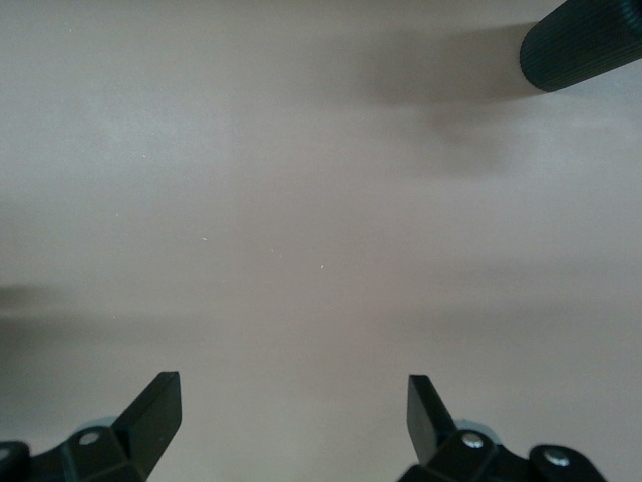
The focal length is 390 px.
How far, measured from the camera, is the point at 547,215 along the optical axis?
1.841ft

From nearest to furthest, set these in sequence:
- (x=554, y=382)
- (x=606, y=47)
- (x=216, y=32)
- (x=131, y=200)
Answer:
(x=606, y=47)
(x=216, y=32)
(x=131, y=200)
(x=554, y=382)

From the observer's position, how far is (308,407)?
614 mm

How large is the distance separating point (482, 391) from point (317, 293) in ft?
1.00

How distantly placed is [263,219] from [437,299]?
0.29 metres

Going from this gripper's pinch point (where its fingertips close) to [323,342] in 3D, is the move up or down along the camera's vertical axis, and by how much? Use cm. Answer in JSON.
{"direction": "down", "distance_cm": 9.4}

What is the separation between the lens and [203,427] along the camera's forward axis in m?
0.62

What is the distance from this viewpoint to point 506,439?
62.3 cm

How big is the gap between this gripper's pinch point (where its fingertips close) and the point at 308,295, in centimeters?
42.0

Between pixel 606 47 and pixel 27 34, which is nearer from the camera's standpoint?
pixel 606 47

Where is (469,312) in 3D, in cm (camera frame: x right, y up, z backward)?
(22.2, -10.6, -58.7)

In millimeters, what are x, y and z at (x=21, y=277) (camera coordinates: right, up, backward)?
(-457, -53, -581)

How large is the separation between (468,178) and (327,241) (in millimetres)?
222

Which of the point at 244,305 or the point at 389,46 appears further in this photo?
the point at 244,305

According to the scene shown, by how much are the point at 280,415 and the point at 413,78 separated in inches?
21.37

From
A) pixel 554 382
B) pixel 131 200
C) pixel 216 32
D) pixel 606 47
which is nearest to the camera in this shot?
pixel 606 47

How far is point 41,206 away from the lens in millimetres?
563

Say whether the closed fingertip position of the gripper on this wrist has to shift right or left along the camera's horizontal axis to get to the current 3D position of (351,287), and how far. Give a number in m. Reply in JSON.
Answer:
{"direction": "right", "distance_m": 0.053}

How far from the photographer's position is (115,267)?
1.896ft

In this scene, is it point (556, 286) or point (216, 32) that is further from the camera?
point (556, 286)

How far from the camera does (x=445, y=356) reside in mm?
599

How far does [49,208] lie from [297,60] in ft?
1.37

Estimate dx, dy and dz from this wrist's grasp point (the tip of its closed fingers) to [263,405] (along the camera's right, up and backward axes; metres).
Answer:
(-0.085, -0.198, -0.451)

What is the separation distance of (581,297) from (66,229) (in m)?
0.78

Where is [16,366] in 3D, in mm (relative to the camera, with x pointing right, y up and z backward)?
(-483, -194, -605)

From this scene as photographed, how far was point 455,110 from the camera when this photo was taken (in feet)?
1.76

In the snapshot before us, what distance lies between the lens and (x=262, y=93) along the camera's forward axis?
535 millimetres
